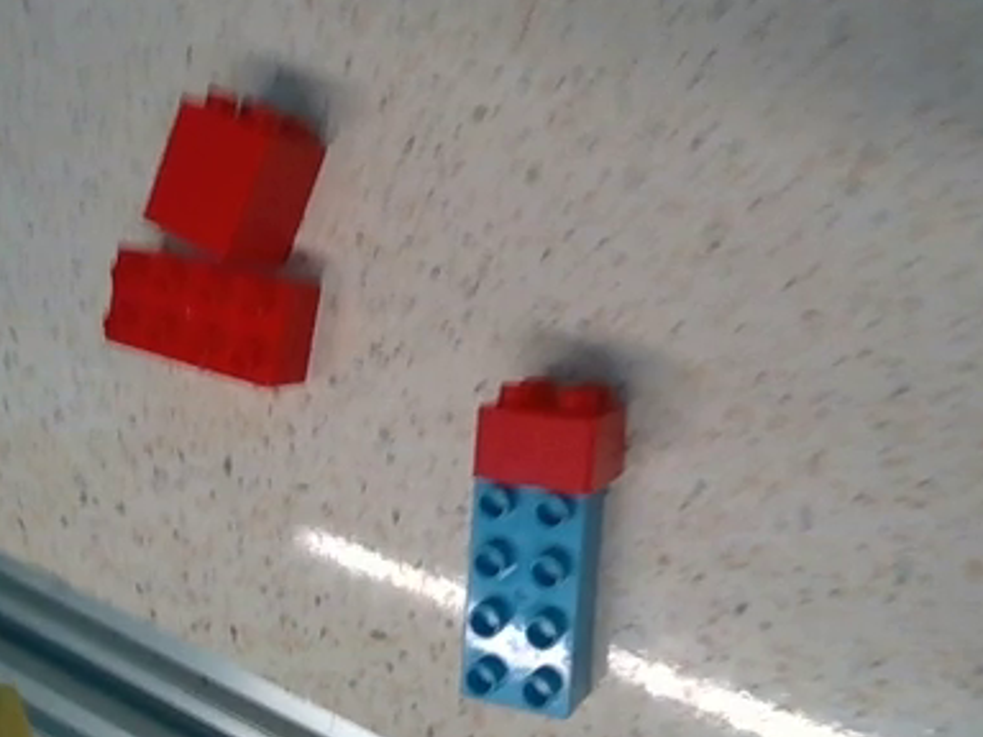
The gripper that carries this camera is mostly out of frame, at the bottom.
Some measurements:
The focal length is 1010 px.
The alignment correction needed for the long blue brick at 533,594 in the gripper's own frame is 0.2 inches right and 4.0 inches down.
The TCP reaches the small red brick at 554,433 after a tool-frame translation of 0.4 inches right, 2.1 inches down and 5.8 inches forward.
